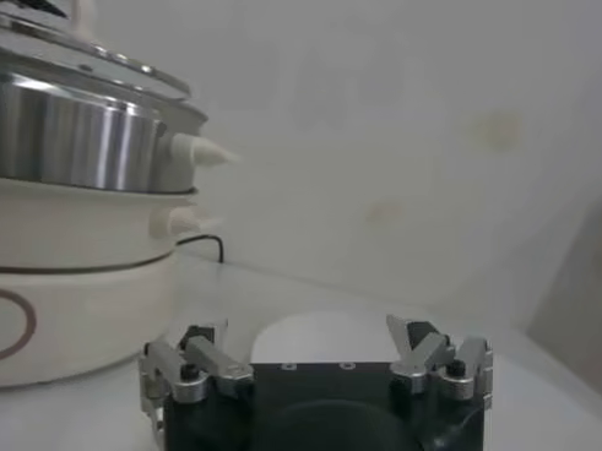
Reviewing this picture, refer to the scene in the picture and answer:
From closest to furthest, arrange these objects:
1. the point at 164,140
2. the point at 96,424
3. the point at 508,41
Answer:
1. the point at 96,424
2. the point at 164,140
3. the point at 508,41

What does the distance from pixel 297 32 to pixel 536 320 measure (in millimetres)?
648

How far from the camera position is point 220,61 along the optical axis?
708 mm

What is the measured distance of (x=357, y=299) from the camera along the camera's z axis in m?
0.668

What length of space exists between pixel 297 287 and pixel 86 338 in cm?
39.8

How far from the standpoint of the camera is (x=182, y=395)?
139 mm

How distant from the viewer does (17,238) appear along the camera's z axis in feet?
0.824

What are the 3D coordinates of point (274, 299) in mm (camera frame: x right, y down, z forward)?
(-40, 107, 583)

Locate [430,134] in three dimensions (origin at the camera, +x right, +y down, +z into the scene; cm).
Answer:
(21.7, -15.3, 68.5)

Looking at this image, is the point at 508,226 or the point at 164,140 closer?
the point at 164,140

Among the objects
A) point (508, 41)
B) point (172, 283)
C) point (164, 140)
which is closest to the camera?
point (164, 140)

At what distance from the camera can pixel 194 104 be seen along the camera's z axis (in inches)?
28.11

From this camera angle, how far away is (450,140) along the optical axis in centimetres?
68.3

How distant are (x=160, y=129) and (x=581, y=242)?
0.703 metres

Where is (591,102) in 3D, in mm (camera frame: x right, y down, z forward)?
(469, -199, 664)

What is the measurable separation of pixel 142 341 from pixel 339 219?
0.426 m

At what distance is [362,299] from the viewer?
0.673m

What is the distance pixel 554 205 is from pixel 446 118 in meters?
0.233

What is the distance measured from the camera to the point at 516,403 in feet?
1.305

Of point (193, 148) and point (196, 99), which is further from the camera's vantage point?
point (196, 99)

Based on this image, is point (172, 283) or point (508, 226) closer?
point (172, 283)

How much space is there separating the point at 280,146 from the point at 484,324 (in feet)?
1.531

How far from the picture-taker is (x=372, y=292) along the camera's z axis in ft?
2.336
